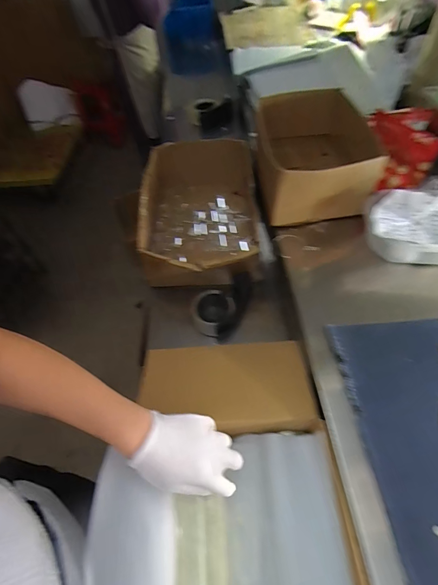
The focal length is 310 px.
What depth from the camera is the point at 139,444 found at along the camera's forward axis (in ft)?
1.135

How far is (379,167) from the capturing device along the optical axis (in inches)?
21.79

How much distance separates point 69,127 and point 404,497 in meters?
2.741

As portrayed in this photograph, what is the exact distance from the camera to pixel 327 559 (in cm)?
39.4

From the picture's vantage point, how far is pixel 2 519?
0.205 metres

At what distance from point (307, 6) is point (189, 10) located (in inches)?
25.09

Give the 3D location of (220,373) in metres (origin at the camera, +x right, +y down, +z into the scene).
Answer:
(0.002, 0.141, 0.538)

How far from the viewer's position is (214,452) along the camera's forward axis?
0.382m

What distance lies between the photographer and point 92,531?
0.362 metres

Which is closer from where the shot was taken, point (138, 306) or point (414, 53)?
point (414, 53)

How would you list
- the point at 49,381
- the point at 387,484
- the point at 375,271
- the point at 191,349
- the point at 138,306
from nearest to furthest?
the point at 49,381 → the point at 387,484 → the point at 191,349 → the point at 375,271 → the point at 138,306

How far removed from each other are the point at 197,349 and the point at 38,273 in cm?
152.2

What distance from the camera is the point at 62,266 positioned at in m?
1.866

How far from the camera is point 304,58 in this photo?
1.040 meters

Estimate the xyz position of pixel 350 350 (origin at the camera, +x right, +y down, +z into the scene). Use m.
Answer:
(0.204, 0.090, 0.479)

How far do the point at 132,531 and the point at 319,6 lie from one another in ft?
7.362

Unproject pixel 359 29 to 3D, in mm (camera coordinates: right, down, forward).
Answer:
(594, -1115, 1313)

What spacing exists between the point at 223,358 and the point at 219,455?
18.2 cm

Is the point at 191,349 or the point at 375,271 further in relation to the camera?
the point at 375,271

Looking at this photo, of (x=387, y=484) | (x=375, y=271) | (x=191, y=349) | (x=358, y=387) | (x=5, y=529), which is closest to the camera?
(x=5, y=529)

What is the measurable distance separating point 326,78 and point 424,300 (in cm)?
86.7

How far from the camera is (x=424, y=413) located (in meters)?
0.425

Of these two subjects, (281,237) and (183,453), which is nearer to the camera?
(183,453)
